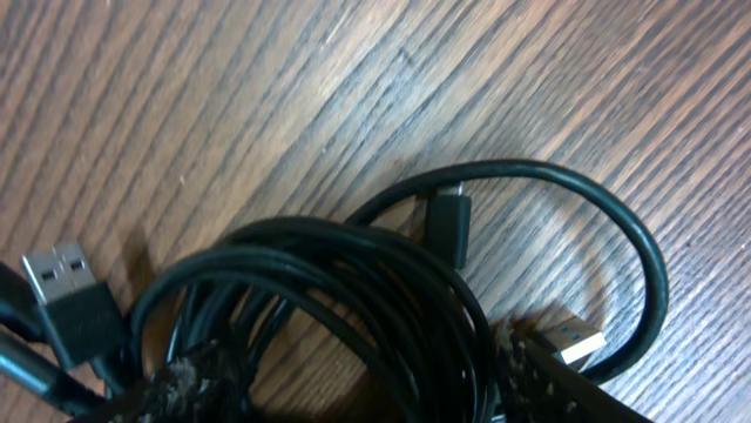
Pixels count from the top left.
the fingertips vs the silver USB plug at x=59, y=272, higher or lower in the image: lower
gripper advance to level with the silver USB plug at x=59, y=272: 6 millimeters
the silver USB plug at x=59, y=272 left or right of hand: left
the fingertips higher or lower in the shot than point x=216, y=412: higher
